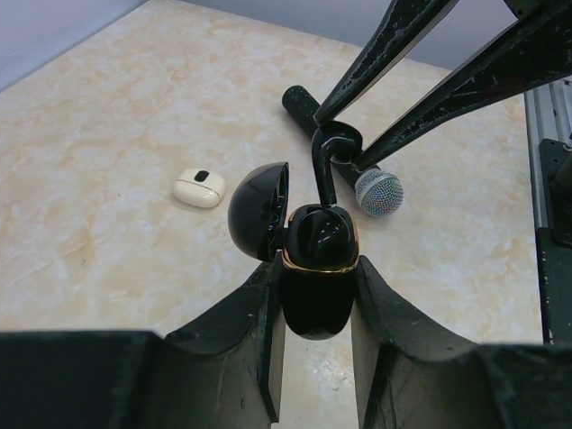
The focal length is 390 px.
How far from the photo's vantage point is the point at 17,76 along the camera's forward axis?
1.916 feet

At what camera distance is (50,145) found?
0.484 metres

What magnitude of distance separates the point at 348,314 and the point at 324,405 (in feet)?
0.760

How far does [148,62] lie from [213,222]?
0.339 meters

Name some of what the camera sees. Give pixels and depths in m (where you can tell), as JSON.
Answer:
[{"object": "microphone", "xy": [352, 174]}, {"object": "black earbud", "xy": [322, 169], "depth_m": 0.138}, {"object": "small white oval case", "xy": [199, 187], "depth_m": 0.421}, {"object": "black charging case", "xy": [318, 287], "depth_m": 0.106}]

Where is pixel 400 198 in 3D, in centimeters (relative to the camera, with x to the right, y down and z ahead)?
(12.3, -1.7, 41.0)

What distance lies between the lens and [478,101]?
0.332 ft

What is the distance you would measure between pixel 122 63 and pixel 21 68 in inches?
5.41

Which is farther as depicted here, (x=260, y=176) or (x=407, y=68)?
(x=407, y=68)

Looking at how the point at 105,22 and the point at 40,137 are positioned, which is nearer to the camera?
the point at 40,137

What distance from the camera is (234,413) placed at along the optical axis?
62 millimetres

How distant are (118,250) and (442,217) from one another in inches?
13.84

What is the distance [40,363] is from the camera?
0.113 ft

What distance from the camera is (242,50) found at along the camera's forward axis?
2.158 feet

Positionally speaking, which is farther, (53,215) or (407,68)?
(407,68)

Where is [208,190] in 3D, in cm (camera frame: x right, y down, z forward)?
(-8.1, -2.5, 42.1)

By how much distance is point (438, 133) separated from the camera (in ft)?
1.786

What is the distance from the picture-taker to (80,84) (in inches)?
22.32
